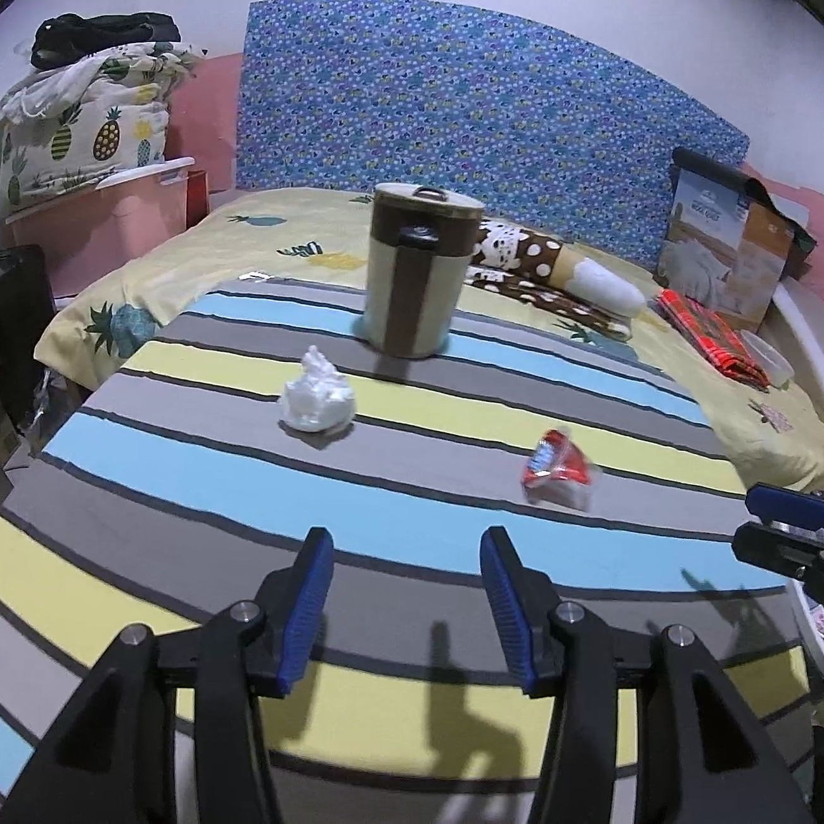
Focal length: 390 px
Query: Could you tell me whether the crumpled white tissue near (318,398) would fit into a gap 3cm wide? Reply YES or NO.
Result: NO
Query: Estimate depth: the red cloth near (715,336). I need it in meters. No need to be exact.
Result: 0.74
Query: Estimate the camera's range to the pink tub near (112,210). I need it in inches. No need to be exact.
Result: 24
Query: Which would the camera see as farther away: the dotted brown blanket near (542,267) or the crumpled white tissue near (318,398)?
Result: dotted brown blanket
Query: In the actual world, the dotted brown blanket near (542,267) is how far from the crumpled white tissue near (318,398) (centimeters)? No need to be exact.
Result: 60
